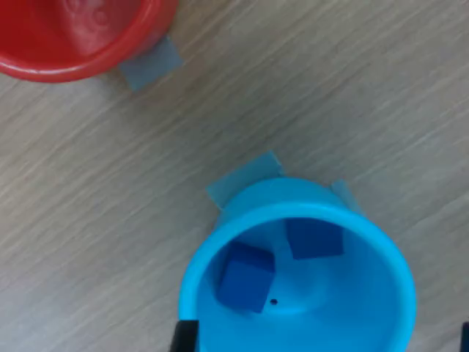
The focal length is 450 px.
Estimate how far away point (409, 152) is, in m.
0.25
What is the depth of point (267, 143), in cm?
24.7
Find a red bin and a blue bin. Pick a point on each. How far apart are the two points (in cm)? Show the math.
Red bin: pixel (54, 40), depth ≈ 22.1 cm
Blue bin: pixel (350, 301), depth ≈ 24.0 cm
Offset across the image ≈ 20.0 cm
Depth offset = 24.0 - 22.1 = 1.9 cm
Straight-line distance = √(offset across the image² + depth offset²) = √(20.0² + 1.9²) = 20.1 cm
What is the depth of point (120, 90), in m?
0.24
